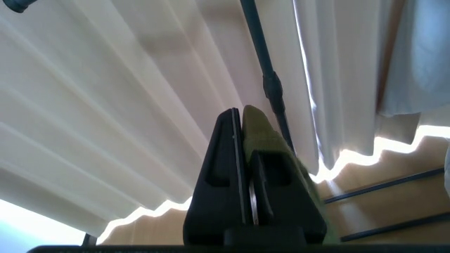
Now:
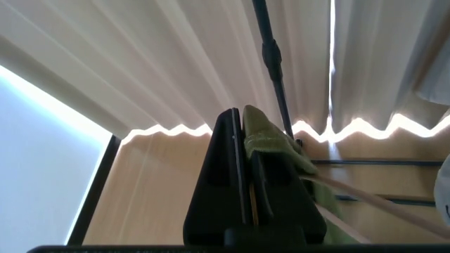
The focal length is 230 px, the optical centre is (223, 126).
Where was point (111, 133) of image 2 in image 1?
[84, 232]
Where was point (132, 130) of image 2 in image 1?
[110, 222]
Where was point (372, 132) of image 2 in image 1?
[362, 160]
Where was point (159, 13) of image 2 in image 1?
[139, 85]
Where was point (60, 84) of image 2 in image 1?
[22, 185]
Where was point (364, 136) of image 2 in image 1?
[357, 166]
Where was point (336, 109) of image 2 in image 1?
[325, 145]
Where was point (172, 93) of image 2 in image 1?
[156, 166]
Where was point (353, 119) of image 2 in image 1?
[340, 152]
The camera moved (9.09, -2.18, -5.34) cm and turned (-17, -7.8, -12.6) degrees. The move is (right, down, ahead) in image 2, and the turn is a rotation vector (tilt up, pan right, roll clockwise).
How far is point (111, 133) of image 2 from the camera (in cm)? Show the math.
Same point in image 1: (84, 232)
Lens distortion: small
Without the rotation = (84, 232) rotated by (17, 7.8, 12.6) degrees = (121, 129)
Disparity in x = 121 - 111 = 10 px
Pixels from centre = 121 - 223 = -102 px
Depth = (focal length * move right - pixels from centre * move ahead) / disparity = (230 * 9.09 - (-102) * (-5.34)) / 10 = (2090.7 - 544.68) / 10 = 1546.02 / 10 = 154.6 cm
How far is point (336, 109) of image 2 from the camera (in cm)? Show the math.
Same point in image 1: (325, 145)
Lens distortion: small
Without the rotation = (325, 145) rotated by (17, 7.8, 12.6) degrees = (366, 103)
Disparity in x = 366 - 336 = 30 px
Pixels from centre = 366 - 223 = 143 px
Depth = (focal length * move right - pixels from centre * move ahead) / disparity = (230 * 9.09 - 143 * (-5.34)) / 30 = (2090.7 - (-763.62)) / 30 = 2854.32 / 30 = 95.1 cm
